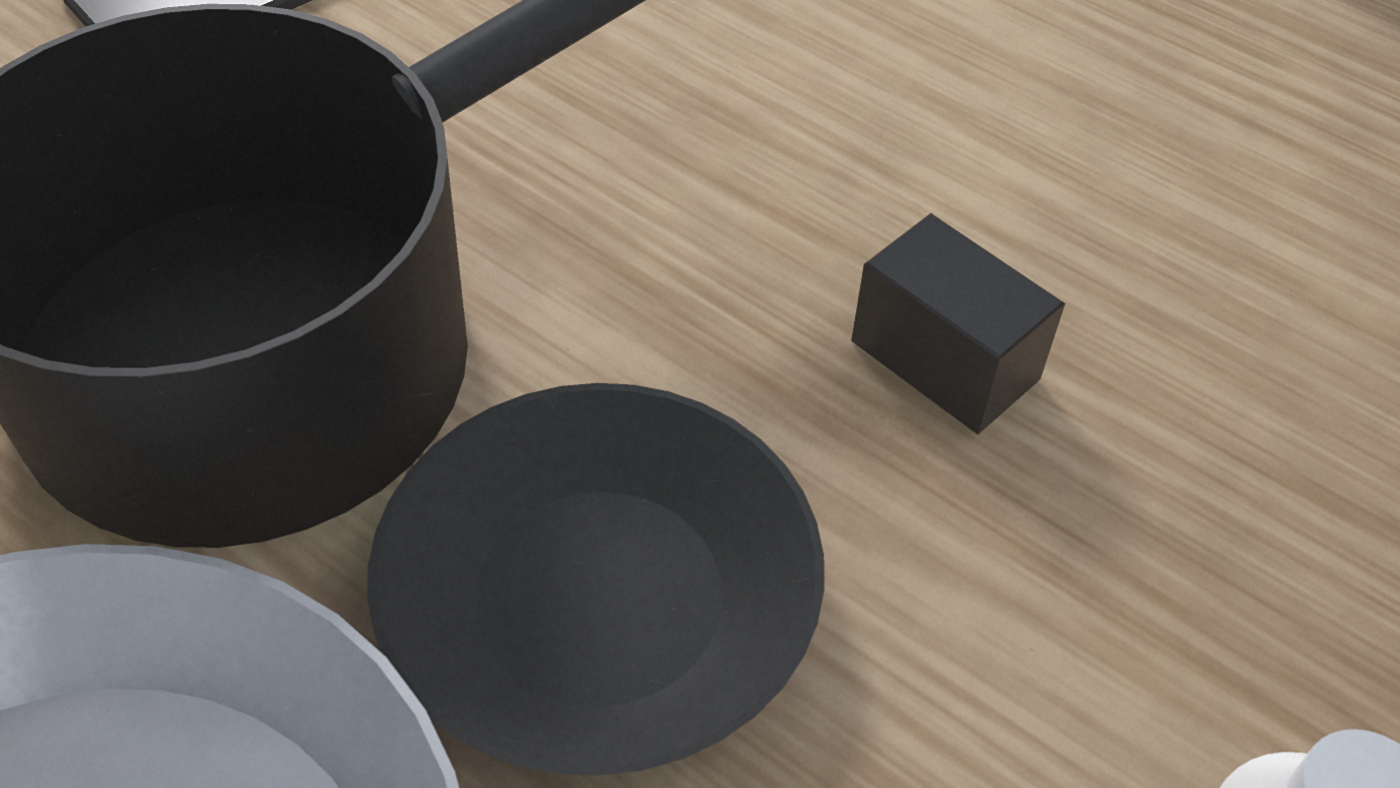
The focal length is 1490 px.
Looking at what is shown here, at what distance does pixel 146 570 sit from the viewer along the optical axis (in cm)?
44.8

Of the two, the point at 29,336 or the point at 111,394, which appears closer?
the point at 111,394

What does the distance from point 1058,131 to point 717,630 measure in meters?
0.288

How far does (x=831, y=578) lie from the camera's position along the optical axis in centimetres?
50.0

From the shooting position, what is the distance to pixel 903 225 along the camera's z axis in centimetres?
60.3

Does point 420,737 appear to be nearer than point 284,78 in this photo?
Yes

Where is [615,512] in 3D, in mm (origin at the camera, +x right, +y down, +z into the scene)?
(-29, 40, 509)

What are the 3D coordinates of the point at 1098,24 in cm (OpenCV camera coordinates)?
(18.3, -17.0, 68.7)

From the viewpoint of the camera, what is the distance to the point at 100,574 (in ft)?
1.473

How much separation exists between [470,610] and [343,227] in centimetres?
18.4

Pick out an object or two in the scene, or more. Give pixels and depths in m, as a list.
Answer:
- block (955, 322): 0.513 m

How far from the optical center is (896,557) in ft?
1.659

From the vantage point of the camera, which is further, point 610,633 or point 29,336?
point 29,336

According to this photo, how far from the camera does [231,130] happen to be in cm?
56.9

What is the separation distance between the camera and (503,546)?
0.500 meters

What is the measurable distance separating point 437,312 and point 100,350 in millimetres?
143

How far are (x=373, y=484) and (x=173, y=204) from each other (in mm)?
160

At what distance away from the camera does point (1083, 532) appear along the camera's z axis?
0.514 meters
